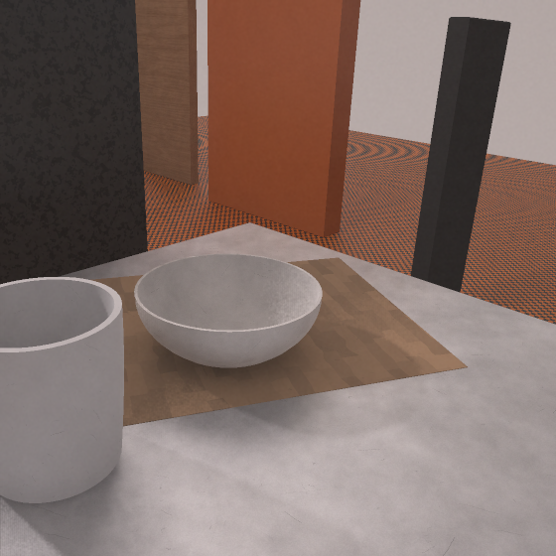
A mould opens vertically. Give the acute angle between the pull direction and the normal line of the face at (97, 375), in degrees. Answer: 88 deg
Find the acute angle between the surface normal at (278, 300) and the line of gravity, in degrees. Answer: 50 deg
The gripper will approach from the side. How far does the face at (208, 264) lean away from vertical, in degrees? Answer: 8 deg
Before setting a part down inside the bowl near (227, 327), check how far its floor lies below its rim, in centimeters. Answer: 5.3 cm
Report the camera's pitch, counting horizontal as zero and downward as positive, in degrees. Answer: 23 deg
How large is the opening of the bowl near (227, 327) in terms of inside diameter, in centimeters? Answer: 15.1 cm
